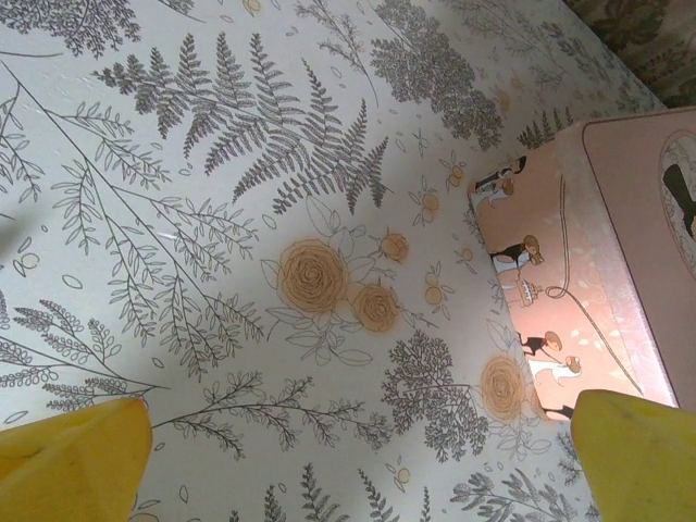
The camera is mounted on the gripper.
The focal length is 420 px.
Question: The spot at (159, 117) is how far from the camera?
Answer: 20.2 centimetres

Question: Not the pixel distance, the real one: how far is the spot at (344, 27) from the spot at (185, 60)?
Answer: 10.9 centimetres

Question: I'd like to know the distance between the spot at (516, 505) and the spot at (159, 117).
Answer: 29.7 centimetres

Question: How far back from the lens is the spot at (516, 505)?
Answer: 25.8 centimetres

